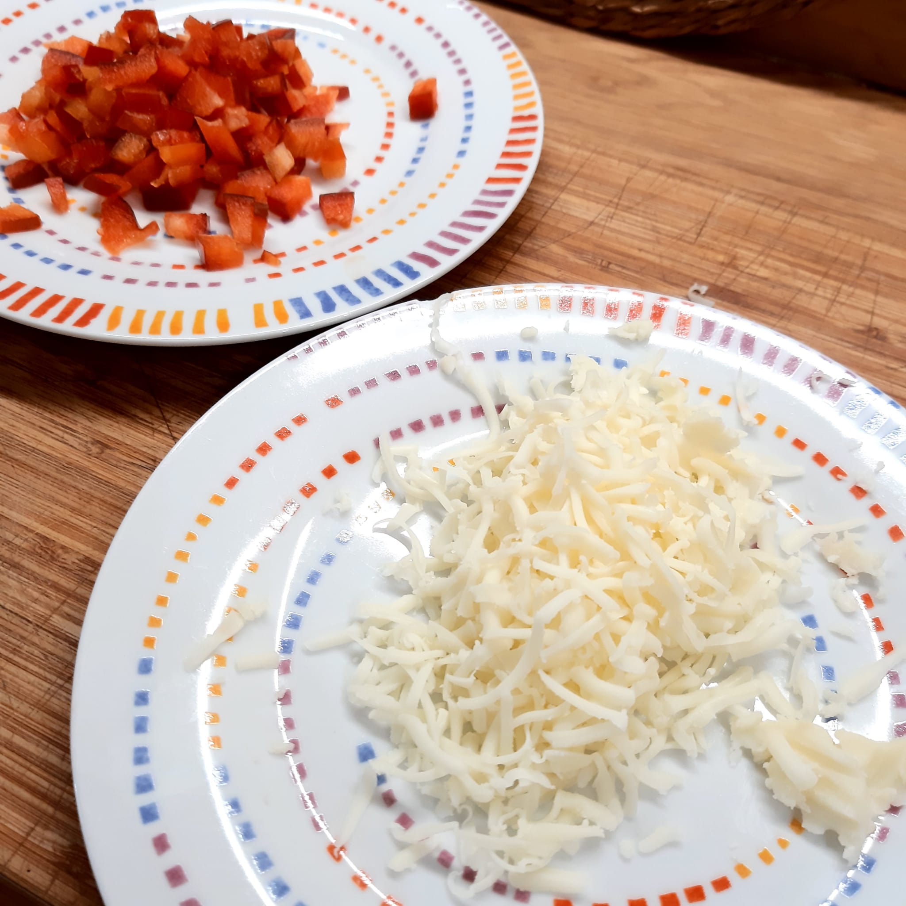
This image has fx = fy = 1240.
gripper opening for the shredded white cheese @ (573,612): 10.7 cm
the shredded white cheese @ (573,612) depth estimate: 27.4 cm
